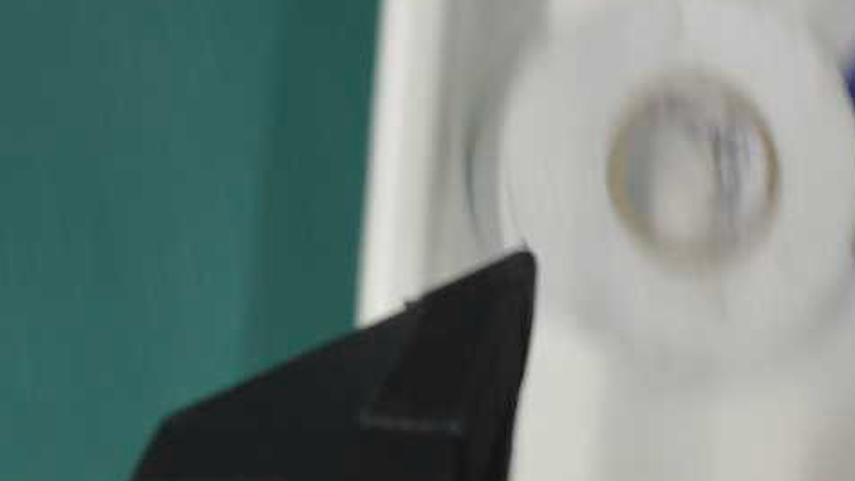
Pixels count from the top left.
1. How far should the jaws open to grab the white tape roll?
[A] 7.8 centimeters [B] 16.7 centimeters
[A]
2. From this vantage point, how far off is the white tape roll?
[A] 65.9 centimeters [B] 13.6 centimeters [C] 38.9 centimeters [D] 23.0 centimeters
[D]
